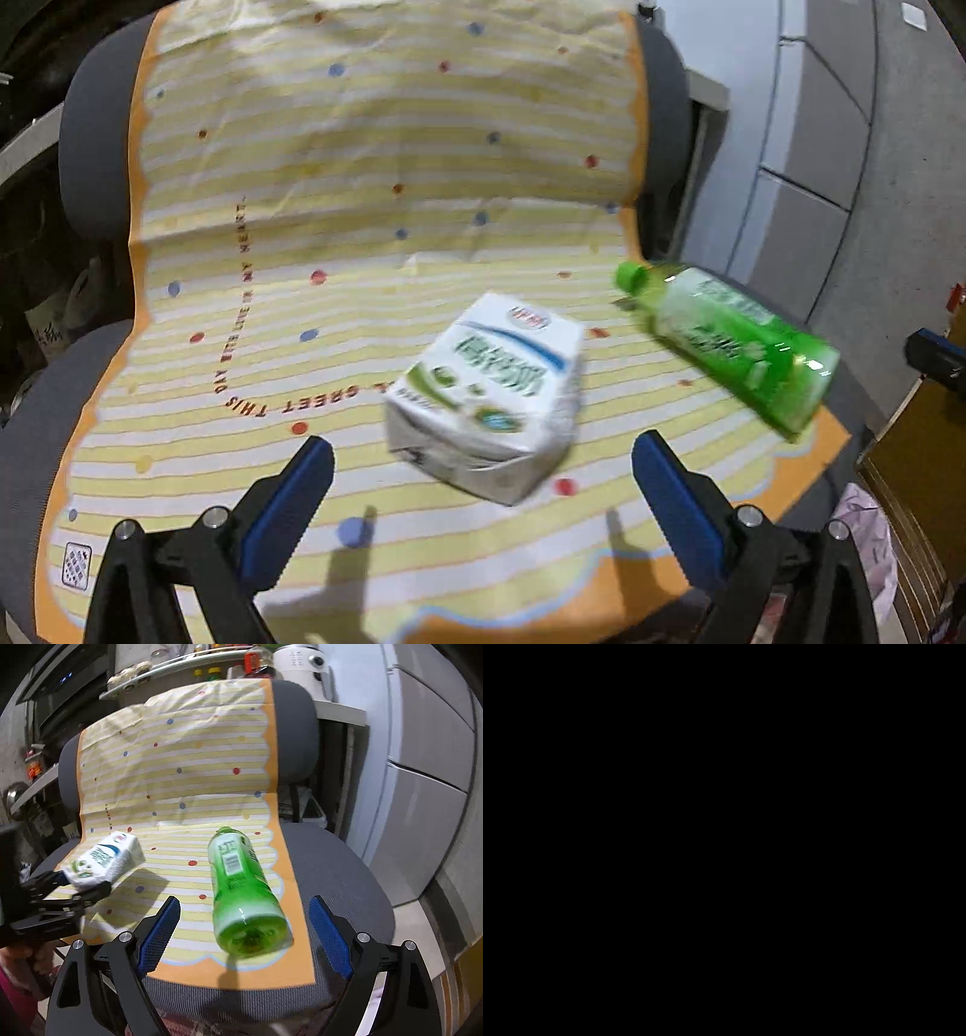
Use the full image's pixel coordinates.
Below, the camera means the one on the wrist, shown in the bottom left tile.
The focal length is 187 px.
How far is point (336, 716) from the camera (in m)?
0.354
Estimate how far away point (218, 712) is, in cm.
31.8
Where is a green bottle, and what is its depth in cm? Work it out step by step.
Pixel: (242, 885)
Endpoints: (213, 906), (267, 881)
Size in the image = √((267 - 213)² + (906 - 881)²) = 60 px
True size ≈ 5.8 cm
Depth = focal length × true size / size in the image = 187 × 5.8 / 60 = 18.1 cm
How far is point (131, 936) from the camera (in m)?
0.067
